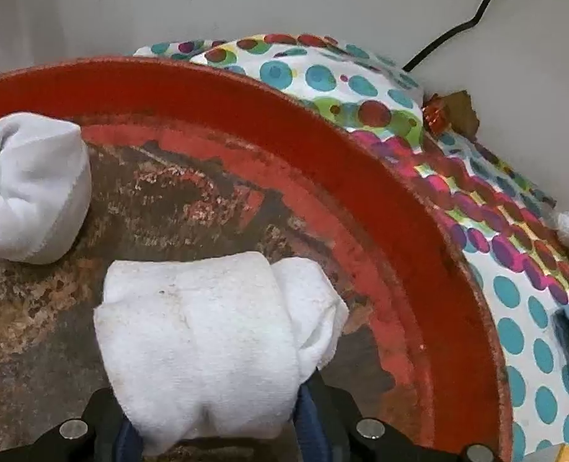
Q: What is the true 3D distance from the worn red tray @ (285, 111) to the smaller roll @ (31, 192)? Measure in inches.
A: 5.6 inches
Q: Compute the depth of the smaller roll @ (31, 192) in camera coordinates. Measure in inches.
A: 4.7 inches
Q: Which of these is closer to the viewer: the larger roll @ (204, 335) or the worn red tray @ (285, 111)?
A: The larger roll
Q: Need depth of point (390, 154) from the camera. Measure in inches.
A: 10.4 inches
Q: Depth estimate for the dotted desk cloth @ (527, 297), please. Measure in inches.
A: 8.9 inches
Q: distance from camera to point (310, 211)? Measure in inches.
A: 8.2 inches
Q: So how far away from us is point (356, 196) in this picture? Measure in inches.
A: 8.1 inches
